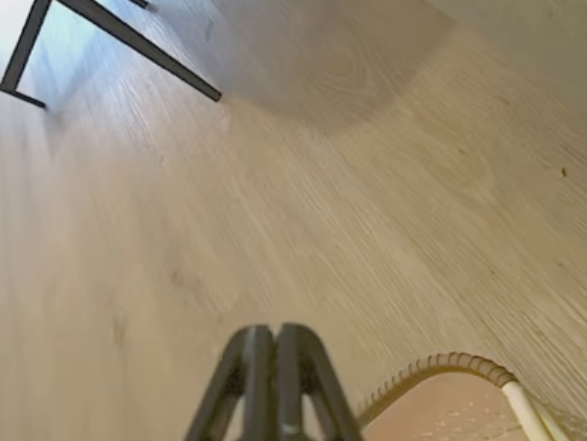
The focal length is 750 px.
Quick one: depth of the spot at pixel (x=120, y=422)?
1080 mm
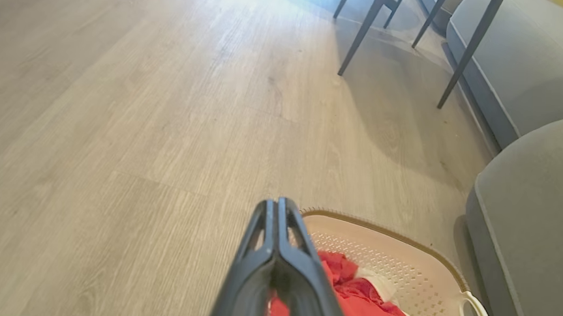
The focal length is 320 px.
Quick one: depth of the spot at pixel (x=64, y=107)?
675 mm
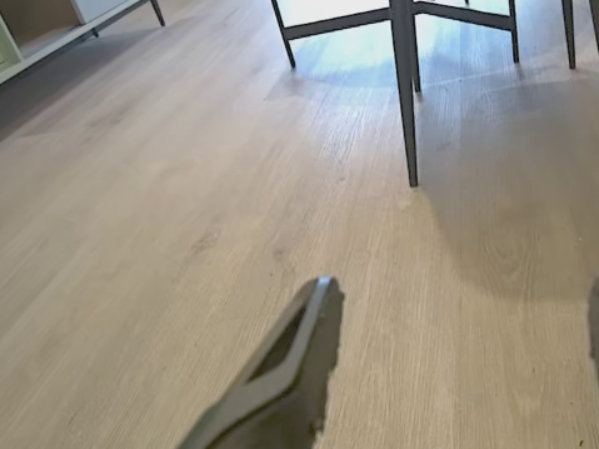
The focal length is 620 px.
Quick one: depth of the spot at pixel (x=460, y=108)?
1348 mm
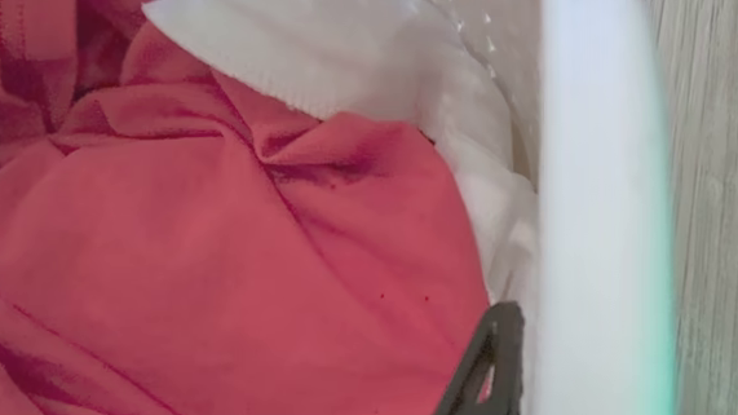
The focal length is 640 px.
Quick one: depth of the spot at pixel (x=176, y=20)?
182 mm
